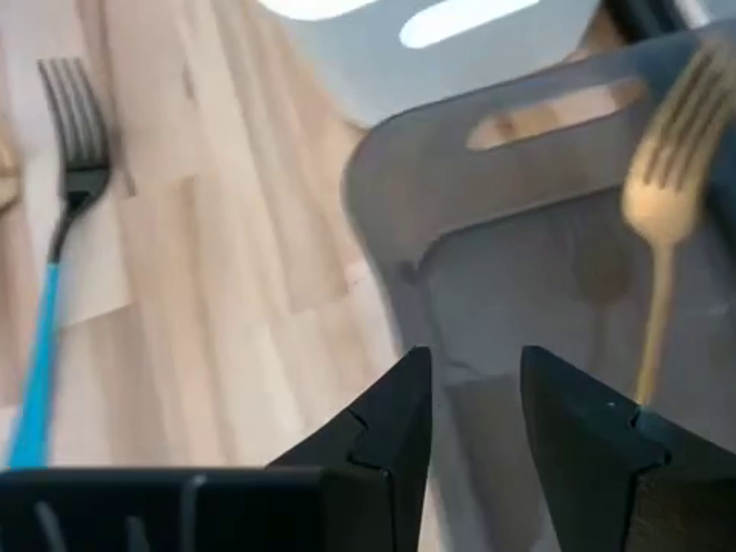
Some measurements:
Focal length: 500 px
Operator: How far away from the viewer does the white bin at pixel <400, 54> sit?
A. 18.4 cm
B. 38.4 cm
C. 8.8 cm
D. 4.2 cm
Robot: A
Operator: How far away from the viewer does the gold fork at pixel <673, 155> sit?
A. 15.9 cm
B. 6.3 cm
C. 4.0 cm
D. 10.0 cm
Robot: A
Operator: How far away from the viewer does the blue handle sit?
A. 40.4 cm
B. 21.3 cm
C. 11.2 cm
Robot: B
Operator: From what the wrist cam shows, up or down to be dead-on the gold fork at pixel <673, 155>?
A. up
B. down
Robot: A
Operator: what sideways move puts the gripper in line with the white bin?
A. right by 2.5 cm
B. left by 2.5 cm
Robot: B
